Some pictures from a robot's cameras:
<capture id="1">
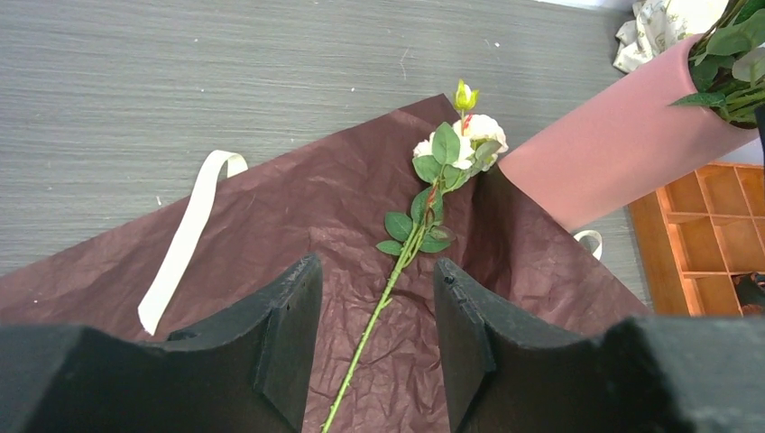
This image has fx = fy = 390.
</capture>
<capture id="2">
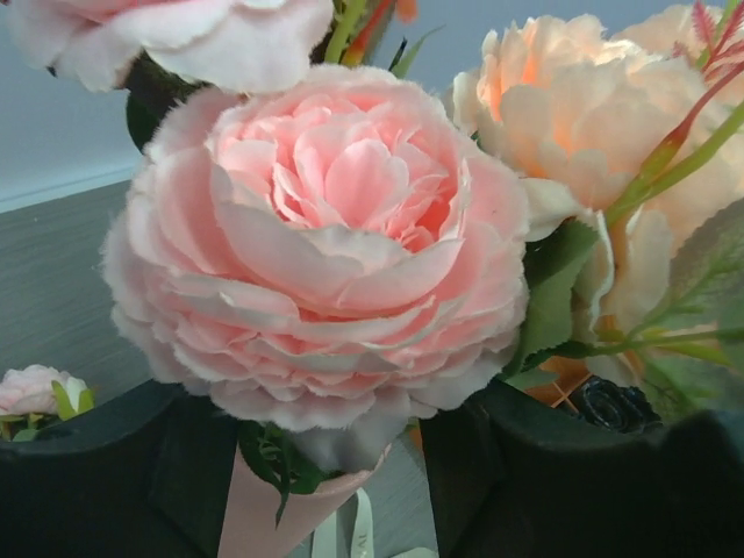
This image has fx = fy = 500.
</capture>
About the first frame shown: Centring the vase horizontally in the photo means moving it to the left.
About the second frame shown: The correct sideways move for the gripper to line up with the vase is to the left.
